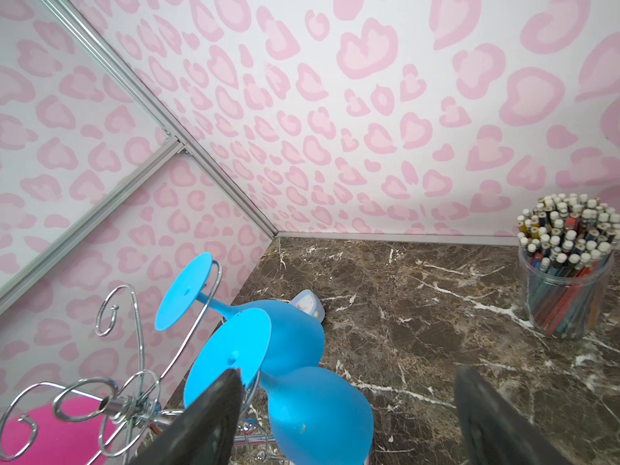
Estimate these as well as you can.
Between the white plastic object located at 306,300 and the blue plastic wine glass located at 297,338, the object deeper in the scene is the white plastic object.
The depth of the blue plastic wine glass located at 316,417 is 22.0 centimetres.
